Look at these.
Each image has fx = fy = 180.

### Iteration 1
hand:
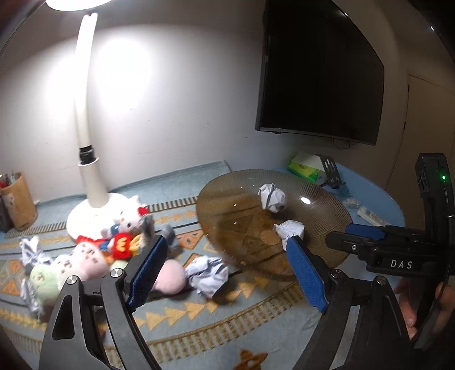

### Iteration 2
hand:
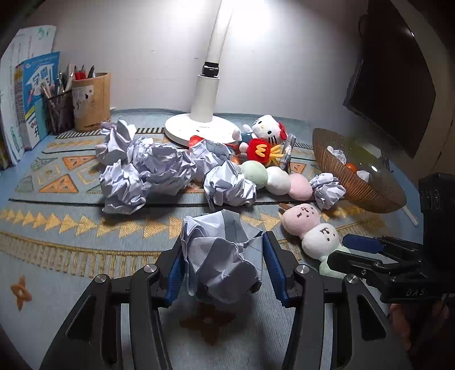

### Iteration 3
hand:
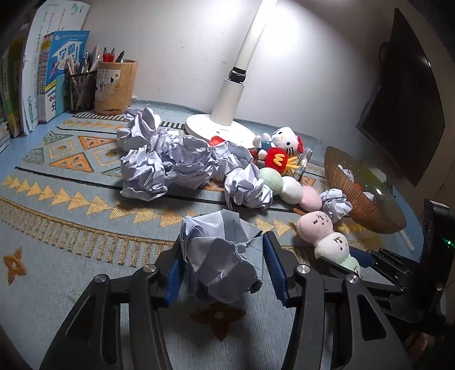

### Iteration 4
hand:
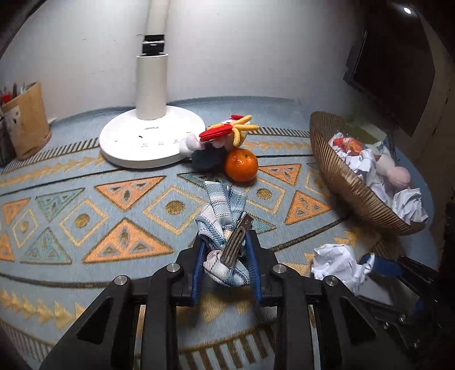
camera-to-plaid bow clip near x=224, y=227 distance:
4.7 inches
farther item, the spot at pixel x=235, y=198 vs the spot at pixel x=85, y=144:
The spot at pixel x=85, y=144
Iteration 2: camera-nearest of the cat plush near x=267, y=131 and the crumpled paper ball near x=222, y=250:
The crumpled paper ball
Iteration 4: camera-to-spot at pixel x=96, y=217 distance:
5.3 inches
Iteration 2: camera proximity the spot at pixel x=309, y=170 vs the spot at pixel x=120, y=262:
The spot at pixel x=120, y=262
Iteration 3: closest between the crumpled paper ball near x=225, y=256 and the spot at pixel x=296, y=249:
The crumpled paper ball near x=225, y=256
